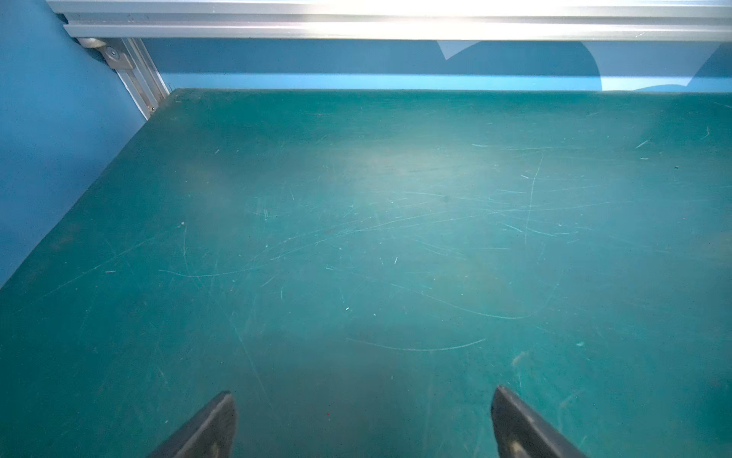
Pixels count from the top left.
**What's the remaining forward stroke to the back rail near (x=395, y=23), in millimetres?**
294

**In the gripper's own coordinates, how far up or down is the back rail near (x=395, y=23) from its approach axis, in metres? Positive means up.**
+0.159

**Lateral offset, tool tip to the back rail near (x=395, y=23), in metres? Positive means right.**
+0.037

